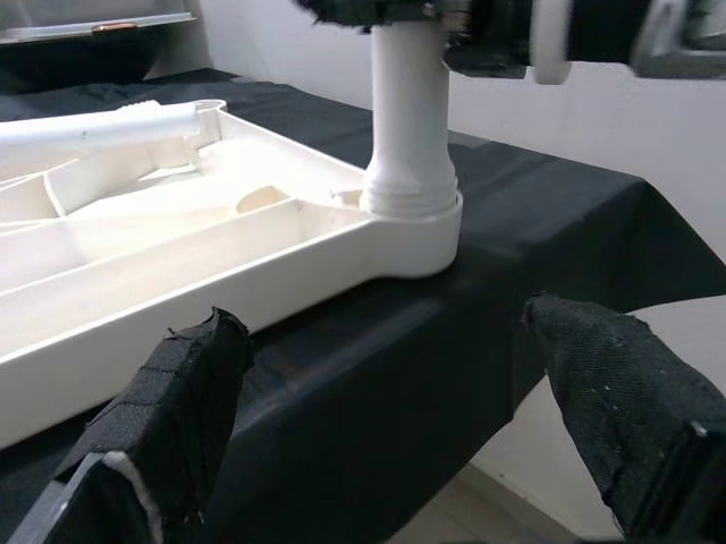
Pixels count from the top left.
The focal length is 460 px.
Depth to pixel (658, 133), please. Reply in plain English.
I'd estimate 0.412 metres.
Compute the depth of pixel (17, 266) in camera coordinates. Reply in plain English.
Approximately 0.256 metres.
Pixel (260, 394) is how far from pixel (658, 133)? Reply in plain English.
Around 0.413 metres, point to point.
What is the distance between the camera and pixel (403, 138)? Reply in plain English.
The depth is 0.242 metres.
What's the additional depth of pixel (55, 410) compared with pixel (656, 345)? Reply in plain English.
Just about 0.101 metres.
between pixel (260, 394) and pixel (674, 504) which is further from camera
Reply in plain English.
Pixel (260, 394) is the more distant one.
